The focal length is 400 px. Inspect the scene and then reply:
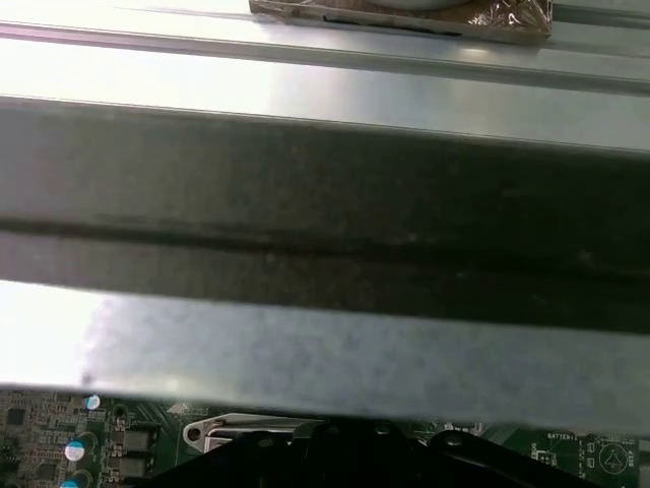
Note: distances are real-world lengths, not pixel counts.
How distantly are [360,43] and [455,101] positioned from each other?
6.0 centimetres

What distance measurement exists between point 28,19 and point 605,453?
0.347m

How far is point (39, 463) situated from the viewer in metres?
0.164

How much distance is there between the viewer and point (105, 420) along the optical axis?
167mm

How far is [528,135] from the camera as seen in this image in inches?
8.42

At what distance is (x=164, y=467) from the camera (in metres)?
0.165

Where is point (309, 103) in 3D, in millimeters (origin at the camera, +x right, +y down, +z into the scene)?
(-7, -77, 213)

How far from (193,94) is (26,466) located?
0.606ft

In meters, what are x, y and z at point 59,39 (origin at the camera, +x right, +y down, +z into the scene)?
(-0.139, -0.111, 0.211)

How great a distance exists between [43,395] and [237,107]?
0.160 meters

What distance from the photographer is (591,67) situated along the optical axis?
21.9 centimetres

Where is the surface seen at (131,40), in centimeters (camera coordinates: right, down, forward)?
(-10.2, -11.1, 21.2)

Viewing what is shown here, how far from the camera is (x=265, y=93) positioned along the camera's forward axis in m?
0.212

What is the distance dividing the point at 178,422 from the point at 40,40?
0.679ft

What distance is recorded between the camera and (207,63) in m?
0.212

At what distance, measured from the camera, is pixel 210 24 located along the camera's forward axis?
213 millimetres

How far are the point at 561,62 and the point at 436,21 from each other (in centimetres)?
7.4

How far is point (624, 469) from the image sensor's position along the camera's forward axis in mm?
171
